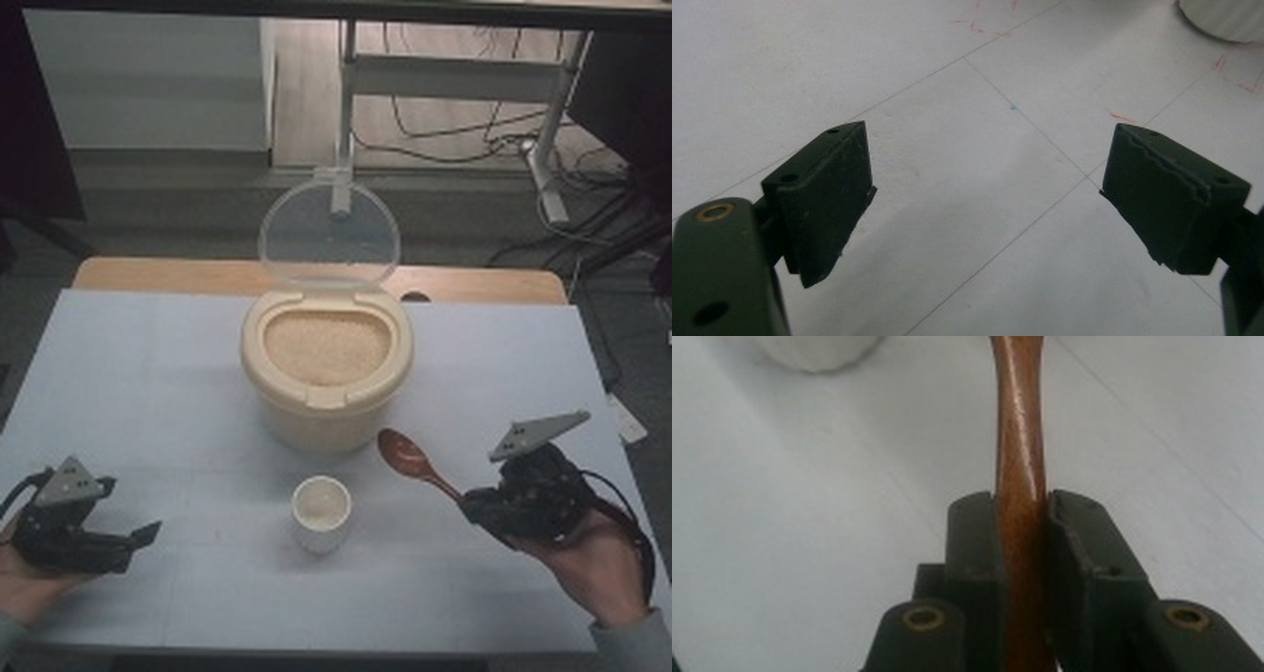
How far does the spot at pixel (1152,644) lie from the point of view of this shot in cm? 6.5
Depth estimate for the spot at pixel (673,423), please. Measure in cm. 23.1
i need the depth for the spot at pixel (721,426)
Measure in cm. 22.8
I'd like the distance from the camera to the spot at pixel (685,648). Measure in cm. 20.1
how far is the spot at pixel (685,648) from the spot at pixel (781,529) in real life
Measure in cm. 5.8
